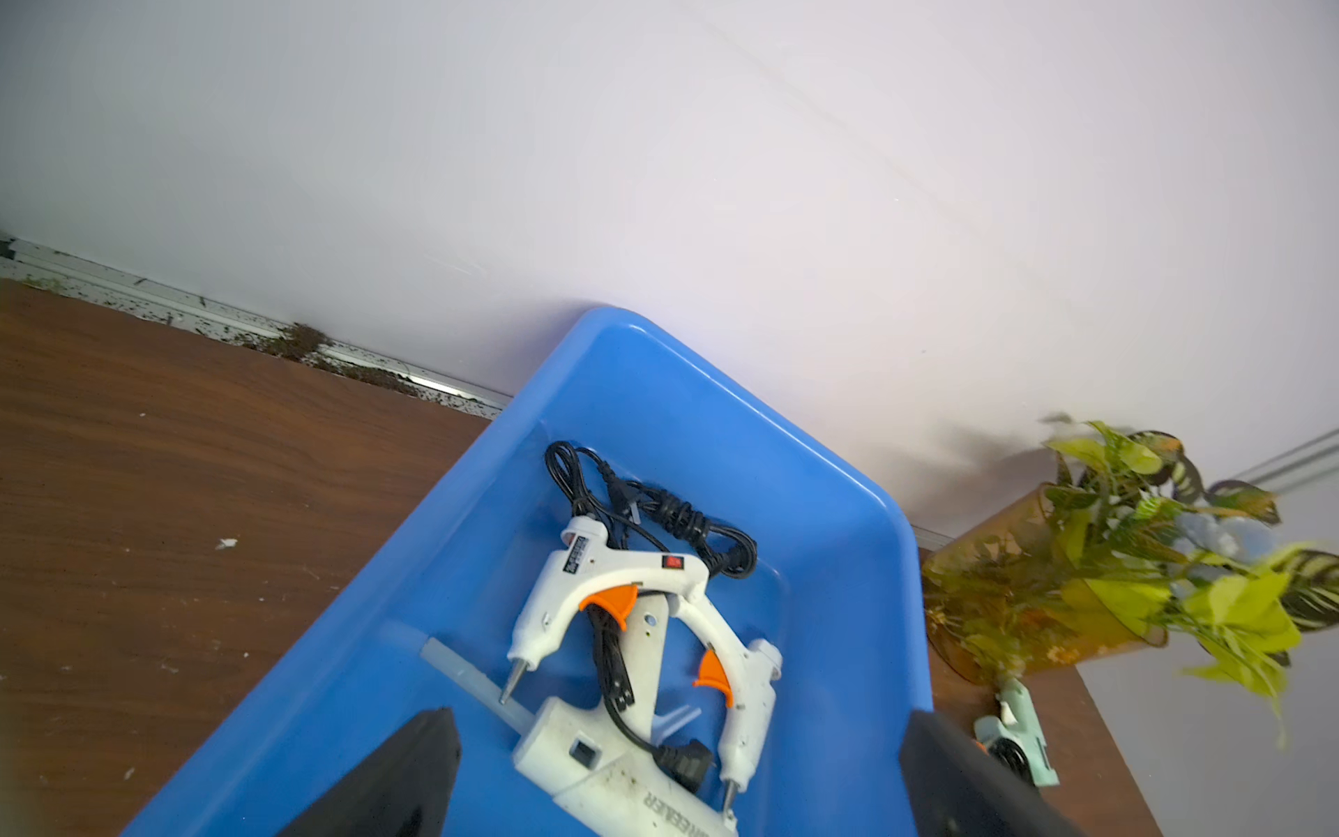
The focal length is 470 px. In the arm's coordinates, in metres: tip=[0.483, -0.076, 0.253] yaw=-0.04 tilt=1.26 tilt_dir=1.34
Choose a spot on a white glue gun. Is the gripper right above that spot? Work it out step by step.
White glue gun: at (588, 573)
Where the gripper would land: below the image
Gap right in the image ≈ 0.039 m
Gap up in the image ≈ 0.126 m
Image right, in the arm's axes = (cos(yaw), sin(yaw)) = (cos(-0.04), sin(-0.04)) = (0.999, -0.040)
Image up, in the arm's axes = (-sin(yaw), cos(yaw)) = (0.040, 0.999)
Move = gap right * image right + gap up * image up = 0.039 * (0.999, -0.040) + 0.126 * (0.040, 0.999) = (0.044, 0.124) m
Target = tip + move = (0.483, -0.076) + (0.044, 0.124) = (0.527, 0.048) m
Distance to move = sqrt(0.044^2 + 0.124^2) = 0.132 m
Lined up (within 0.02 m)? 0.132 >= 0.02, so no
